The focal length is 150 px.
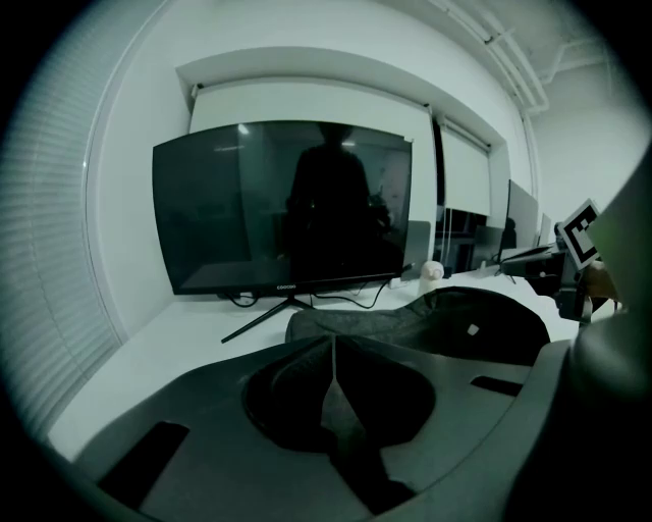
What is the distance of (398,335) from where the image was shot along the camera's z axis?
0.256m

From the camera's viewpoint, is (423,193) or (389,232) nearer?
(389,232)

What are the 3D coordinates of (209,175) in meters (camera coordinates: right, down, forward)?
(-0.239, -0.170, 0.241)

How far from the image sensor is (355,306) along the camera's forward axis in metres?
0.456

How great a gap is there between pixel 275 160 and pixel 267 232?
0.477ft

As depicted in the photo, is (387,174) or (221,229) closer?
(221,229)

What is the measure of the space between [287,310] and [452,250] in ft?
4.042

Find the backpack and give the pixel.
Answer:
(464, 321)

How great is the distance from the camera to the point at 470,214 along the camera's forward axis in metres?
0.914

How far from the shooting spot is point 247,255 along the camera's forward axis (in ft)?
1.008

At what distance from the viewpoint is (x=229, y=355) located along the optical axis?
0.262m

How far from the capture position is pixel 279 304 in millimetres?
423

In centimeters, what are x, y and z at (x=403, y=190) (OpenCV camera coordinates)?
(18.0, -16.8, 32.8)

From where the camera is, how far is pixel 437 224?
2.803 ft

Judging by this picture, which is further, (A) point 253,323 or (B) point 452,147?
(B) point 452,147

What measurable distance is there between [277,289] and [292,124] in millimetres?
354

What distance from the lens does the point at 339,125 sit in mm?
258

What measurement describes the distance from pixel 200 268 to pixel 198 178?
19.6 cm
